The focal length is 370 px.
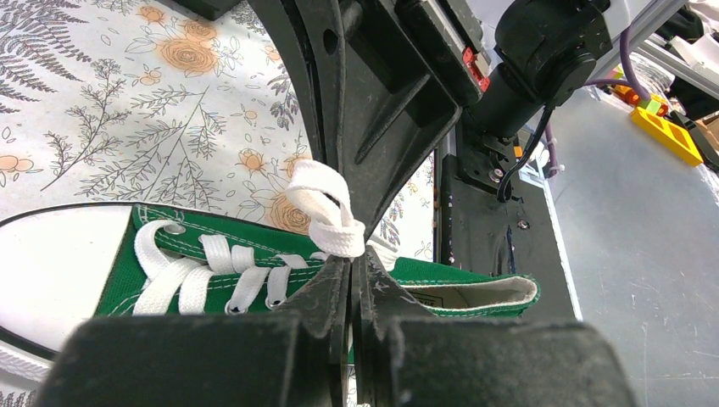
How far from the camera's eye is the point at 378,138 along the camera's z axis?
0.485ft

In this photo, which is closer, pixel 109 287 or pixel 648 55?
pixel 109 287

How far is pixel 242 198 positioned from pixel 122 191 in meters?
0.070

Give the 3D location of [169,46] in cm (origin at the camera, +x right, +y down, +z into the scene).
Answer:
(-15.9, -13.3, 29.9)

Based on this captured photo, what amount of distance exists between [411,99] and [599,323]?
0.276 metres

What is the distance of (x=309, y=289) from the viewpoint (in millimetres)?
94

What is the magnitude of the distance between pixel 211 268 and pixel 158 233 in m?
0.030

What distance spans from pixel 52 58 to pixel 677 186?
759mm

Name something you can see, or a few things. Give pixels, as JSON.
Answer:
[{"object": "white laces", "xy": [335, 237]}]

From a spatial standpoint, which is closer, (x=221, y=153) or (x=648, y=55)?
(x=221, y=153)

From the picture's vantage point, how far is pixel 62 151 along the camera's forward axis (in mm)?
215

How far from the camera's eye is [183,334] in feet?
0.105

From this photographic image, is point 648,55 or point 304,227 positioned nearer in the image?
point 304,227

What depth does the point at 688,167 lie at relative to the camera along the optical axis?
0.613m

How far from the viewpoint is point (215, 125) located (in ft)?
0.892

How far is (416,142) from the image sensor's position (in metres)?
0.163

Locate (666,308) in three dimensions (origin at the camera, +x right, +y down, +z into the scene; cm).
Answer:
(30.5, 10.1, 36.0)

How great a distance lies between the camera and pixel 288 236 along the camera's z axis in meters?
0.204
